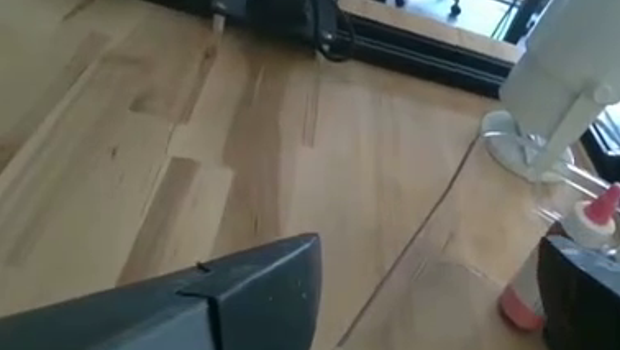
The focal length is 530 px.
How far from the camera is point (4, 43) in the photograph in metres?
0.446

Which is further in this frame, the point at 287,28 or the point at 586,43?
the point at 287,28

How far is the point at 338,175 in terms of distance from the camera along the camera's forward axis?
42.5 centimetres

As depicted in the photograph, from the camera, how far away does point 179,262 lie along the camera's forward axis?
0.329 meters

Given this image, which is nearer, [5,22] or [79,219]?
[79,219]

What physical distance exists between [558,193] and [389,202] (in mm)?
190

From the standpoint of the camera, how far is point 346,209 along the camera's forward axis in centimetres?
39.8

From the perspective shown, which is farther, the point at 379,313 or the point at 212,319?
the point at 379,313

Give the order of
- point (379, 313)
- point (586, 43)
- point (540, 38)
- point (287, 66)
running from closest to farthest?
point (379, 313) → point (586, 43) → point (540, 38) → point (287, 66)

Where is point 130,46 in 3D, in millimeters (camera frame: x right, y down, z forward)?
(-154, -112, 487)

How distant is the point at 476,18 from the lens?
3.122 m

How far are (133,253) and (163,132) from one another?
0.117 m

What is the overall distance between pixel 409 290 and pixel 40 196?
236mm

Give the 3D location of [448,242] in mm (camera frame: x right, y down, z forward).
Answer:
(106, 51, 398)

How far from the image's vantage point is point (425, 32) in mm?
652

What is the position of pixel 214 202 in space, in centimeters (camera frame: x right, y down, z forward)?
(-6.3, 1.9, 37.1)

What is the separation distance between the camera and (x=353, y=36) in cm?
57.7

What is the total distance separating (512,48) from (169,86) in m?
0.462

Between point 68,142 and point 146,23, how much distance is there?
0.605 ft

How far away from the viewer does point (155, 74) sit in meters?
0.465

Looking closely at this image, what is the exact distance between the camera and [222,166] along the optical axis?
1.311 feet

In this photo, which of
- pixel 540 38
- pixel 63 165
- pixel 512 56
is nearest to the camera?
pixel 63 165

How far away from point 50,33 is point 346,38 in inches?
10.78
